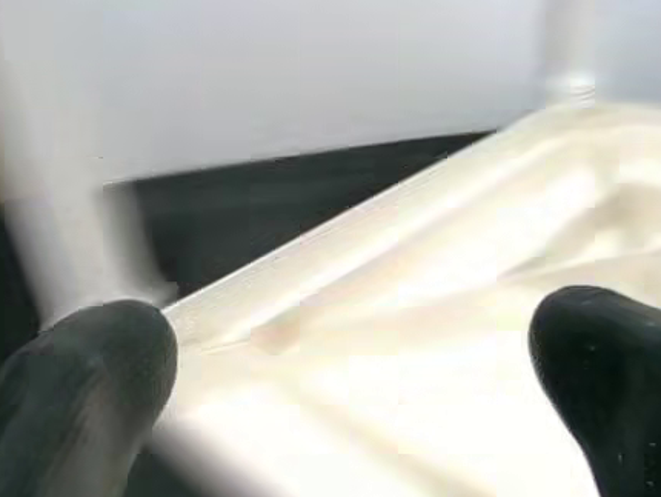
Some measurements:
Input: How far off is the point at (609, 405) from whoever took this picture?
A. 13.4 inches B. 3.2 inches C. 6.5 inches
Output: B. 3.2 inches
Input: From where this photo was taken, how far away is the point at (660, 417)?
A. 2.8 inches B. 3.9 inches
Output: A. 2.8 inches
Input: What's the distance to the point at (146, 325) from the camera position?
A. 7.8 inches B. 3.6 inches C. 1.7 inches
Output: B. 3.6 inches
Input: Tell me how far into the scene the point at (592, 334) sits, measured from the camera.
A. 3.4 inches B. 33.4 inches C. 15.5 inches D. 7.2 inches
Output: A. 3.4 inches
Input: What is the distance between the camera and the point at (580, 323)?
A. 2.0 inches B. 3.5 inches
Output: B. 3.5 inches
Input: the point at (538, 19) or the point at (51, 368) nearer to camera
A. the point at (51, 368) B. the point at (538, 19)
Output: A. the point at (51, 368)
Input: Find the distance between the point at (580, 323) and the point at (660, 417).
A. 1.5 inches B. 2.8 inches C. 0.8 inches
Output: C. 0.8 inches
